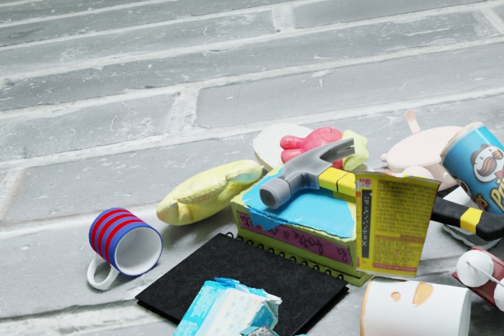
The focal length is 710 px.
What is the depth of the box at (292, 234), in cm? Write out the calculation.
Opposite edges: (235, 220), (370, 275)
True size ≈ 19.9 cm
Apparent size = √((370 − 235)² + (275 − 220)²) = 146 px
Depth = focal length × true size ÷ apparent size = 710 × 19.9 ÷ 146 = 96.8 cm
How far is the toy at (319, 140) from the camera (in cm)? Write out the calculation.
Opposite edges: (279, 142), (368, 153)
True size ≈ 13.4 cm
Apparent size = √((368 − 279)² + (153 − 142)²) = 90 px
Depth = focal length × true size ÷ apparent size = 710 × 13.4 ÷ 90 = 105.7 cm
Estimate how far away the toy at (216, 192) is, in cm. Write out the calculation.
Opposite edges: (158, 218), (262, 166)
True size ≈ 17.1 cm
Apparent size = √((262 − 158)² + (218 − 166)²) = 116 px
Depth = focal length × true size ÷ apparent size = 710 × 17.1 ÷ 116 = 104.7 cm
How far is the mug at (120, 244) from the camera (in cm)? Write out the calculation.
Opposite edges: (109, 209), (109, 288)
True size ≈ 11.0 cm
Apparent size = 288 − 209 = 79 px
Depth = focal length × true size ÷ apparent size = 710 × 11.0 ÷ 79 = 98.9 cm
